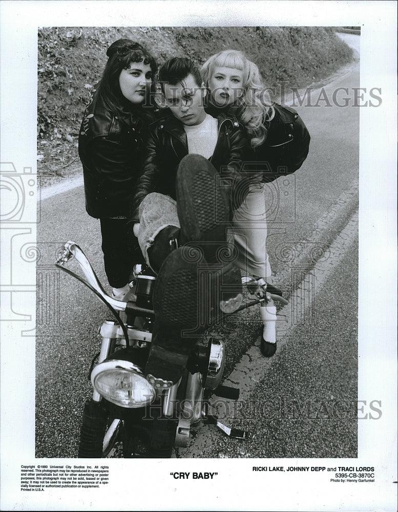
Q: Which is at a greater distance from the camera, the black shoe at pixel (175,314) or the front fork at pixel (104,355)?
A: The front fork, I'd say.
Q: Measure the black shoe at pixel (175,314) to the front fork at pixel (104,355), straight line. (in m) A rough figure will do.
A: I get 0.4 metres.
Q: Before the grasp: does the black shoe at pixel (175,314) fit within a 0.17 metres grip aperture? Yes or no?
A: yes
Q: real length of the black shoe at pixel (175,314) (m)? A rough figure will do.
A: 0.3 metres.
